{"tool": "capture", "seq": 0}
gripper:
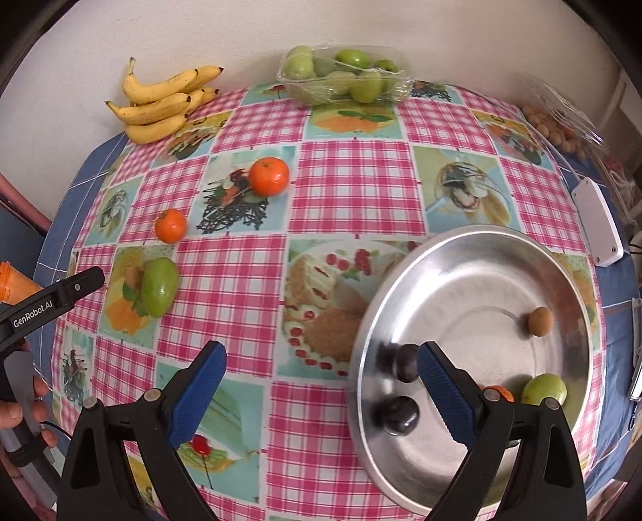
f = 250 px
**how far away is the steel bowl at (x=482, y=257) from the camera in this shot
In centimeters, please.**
17.5 centimeters

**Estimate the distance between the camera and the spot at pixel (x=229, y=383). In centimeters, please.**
17.9 centimeters

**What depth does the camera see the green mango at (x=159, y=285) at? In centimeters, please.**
18.7 centimeters

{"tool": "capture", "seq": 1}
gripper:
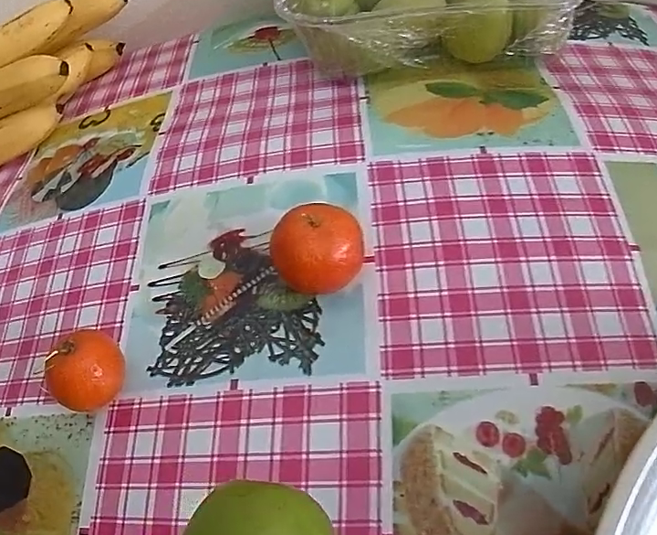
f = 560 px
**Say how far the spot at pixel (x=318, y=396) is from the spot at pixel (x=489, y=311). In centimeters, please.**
8.2 centimeters

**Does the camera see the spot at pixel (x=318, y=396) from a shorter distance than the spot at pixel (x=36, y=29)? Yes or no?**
Yes

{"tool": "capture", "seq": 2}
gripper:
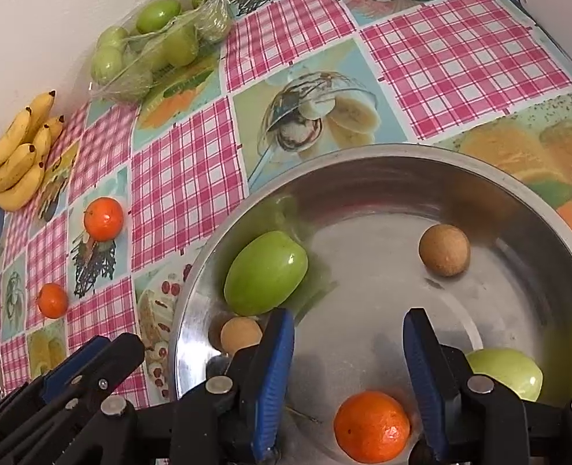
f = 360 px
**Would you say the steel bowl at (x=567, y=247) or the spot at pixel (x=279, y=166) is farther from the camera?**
The spot at pixel (x=279, y=166)

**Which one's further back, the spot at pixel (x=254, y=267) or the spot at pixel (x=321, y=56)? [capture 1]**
The spot at pixel (x=321, y=56)

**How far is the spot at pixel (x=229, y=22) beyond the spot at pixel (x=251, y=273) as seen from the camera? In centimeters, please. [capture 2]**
13.0 centimeters

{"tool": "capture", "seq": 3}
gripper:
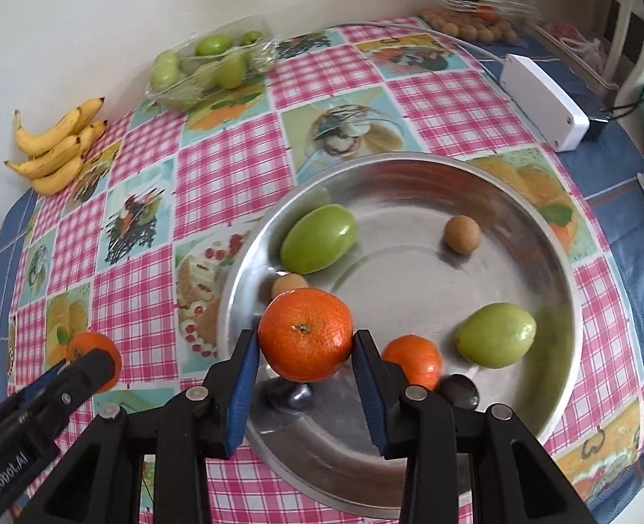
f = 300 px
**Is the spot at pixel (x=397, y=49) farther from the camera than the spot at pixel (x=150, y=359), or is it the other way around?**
The spot at pixel (x=397, y=49)

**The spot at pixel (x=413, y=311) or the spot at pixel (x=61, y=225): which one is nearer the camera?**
The spot at pixel (x=413, y=311)

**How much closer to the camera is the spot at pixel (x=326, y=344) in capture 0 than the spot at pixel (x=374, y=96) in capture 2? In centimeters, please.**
4.9 centimeters

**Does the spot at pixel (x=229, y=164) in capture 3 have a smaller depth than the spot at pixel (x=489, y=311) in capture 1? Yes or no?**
No

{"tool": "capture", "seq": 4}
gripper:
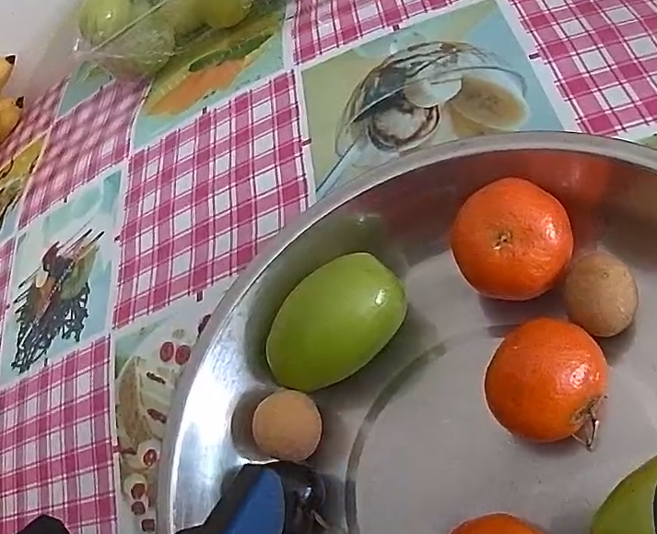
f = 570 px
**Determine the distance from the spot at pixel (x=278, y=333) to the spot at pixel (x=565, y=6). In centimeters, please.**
21.7 centimeters

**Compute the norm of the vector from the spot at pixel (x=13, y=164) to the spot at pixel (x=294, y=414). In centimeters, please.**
43.1 centimeters

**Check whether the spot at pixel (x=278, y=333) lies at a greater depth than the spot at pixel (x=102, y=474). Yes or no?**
No

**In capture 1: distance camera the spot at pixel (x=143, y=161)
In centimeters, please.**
33.5 centimeters

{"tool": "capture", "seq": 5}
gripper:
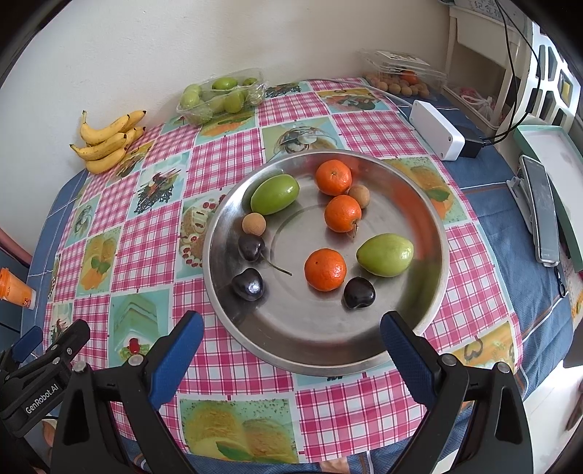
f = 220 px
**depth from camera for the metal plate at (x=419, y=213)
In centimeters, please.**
20.3 centimeters

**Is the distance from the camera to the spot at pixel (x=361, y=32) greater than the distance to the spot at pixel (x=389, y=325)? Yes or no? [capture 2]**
Yes

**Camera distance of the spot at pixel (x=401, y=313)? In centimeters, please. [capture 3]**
19.1 centimeters

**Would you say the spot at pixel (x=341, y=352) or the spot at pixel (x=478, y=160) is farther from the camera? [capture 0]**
The spot at pixel (x=478, y=160)

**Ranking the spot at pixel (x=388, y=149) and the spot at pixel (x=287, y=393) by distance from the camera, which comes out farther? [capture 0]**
The spot at pixel (x=388, y=149)

